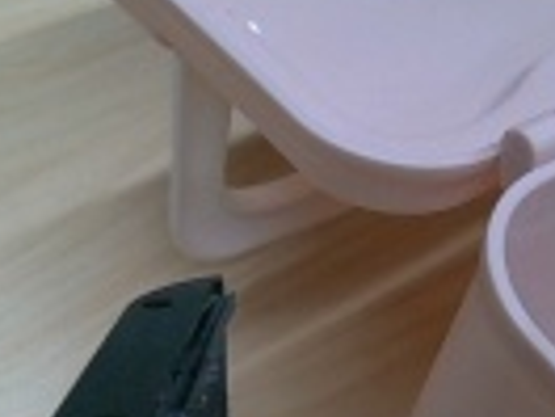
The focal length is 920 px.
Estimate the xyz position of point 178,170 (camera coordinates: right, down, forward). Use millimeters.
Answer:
(-25, -9, 243)

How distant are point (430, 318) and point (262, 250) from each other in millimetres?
59

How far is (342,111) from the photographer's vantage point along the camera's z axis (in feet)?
0.694

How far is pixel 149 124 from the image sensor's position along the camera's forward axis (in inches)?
13.18

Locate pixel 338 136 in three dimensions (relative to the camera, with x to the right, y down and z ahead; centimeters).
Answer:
(1.2, -1.3, 17.3)

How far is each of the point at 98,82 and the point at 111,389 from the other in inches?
10.84

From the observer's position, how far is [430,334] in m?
0.289

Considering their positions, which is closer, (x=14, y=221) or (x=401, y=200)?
(x=401, y=200)

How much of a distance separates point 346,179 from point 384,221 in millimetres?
146

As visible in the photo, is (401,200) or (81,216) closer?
(401,200)

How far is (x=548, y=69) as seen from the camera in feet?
0.705

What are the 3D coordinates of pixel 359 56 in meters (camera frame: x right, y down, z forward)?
(0.021, -0.037, 0.230)

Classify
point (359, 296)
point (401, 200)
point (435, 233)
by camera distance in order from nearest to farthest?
point (401, 200)
point (359, 296)
point (435, 233)

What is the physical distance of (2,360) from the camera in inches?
10.44

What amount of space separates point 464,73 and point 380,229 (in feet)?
0.320

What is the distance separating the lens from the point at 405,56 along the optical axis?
0.761 feet

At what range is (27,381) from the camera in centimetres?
26.2

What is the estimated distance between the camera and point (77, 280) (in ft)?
0.939

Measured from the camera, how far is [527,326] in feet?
0.457

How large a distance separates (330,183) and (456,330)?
0.038 metres

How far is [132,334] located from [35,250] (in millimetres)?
209

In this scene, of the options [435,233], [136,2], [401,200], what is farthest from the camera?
[435,233]

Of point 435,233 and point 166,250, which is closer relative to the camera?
point 166,250
